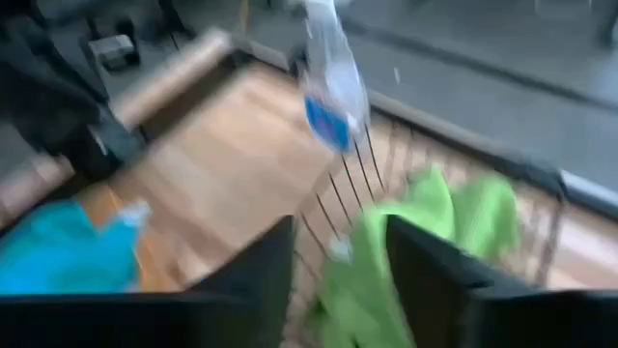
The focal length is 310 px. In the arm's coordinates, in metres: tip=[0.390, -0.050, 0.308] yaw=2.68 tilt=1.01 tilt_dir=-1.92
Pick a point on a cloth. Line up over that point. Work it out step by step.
Cloth: at (468, 214)
Spot straight below the gripper: (369, 338)
Gap right in the picture: about 0.109 m
Gap up in the picture: about 0.102 m
Picture right, in the arm's axes = (cos(yaw), sin(yaw)) = (cos(2.68), sin(2.68)) = (-0.895, 0.445)
Picture up, in the arm's axes = (-sin(yaw), cos(yaw)) = (-0.445, -0.895)
Move = gap right * picture right + gap up * picture up = 0.109 * (-0.895, 0.445) + 0.102 * (-0.445, -0.895) = (-0.143, -0.043) m
Goal = tip + move = (0.390, -0.050) + (-0.143, -0.043) = (0.247, -0.093) m
Length of the move = sqrt((-0.143)^2 + (-0.043)^2) = 0.149 m
Lined up already (within 0.02 m)? 0.149 >= 0.02, so no
